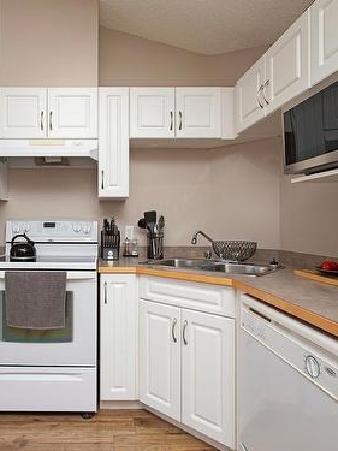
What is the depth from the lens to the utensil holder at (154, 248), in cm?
277.3
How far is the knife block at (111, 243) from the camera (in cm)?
268.0
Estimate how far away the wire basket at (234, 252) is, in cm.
250.8
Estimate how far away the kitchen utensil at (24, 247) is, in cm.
249.2
